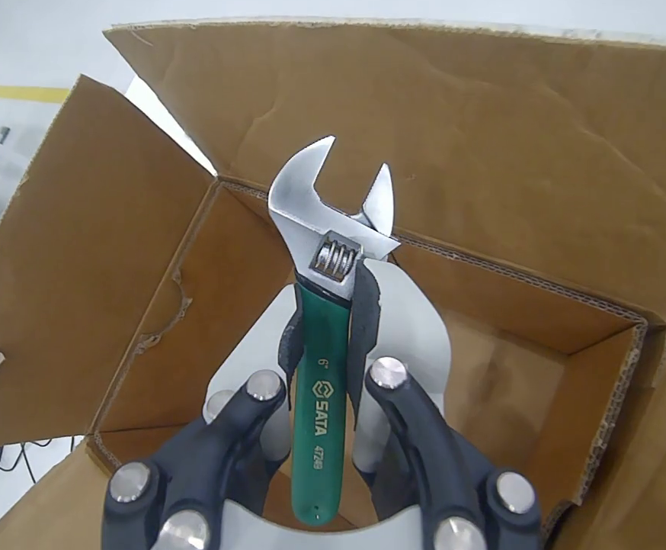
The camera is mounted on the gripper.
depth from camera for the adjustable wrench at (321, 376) The camera is 0.128 meters from the adjustable wrench at (321, 376).
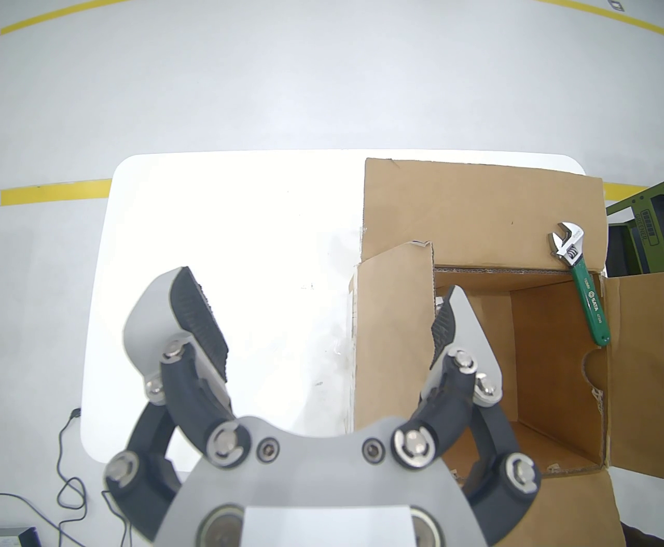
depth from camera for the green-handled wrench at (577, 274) The camera is 0.273 meters from the green-handled wrench at (577, 274).
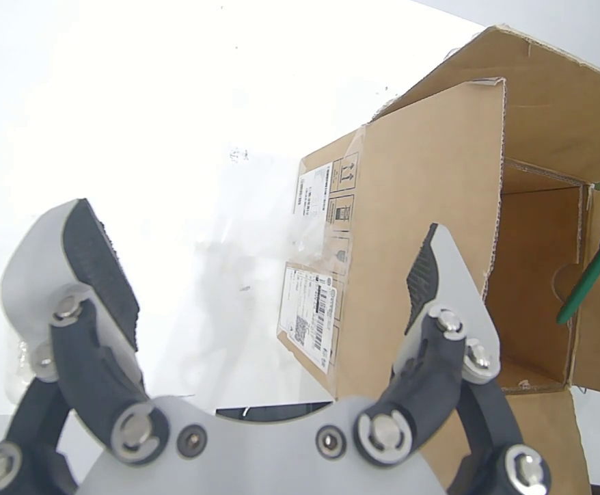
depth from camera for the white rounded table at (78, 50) The camera is 0.320 meters from the white rounded table at (78, 50).
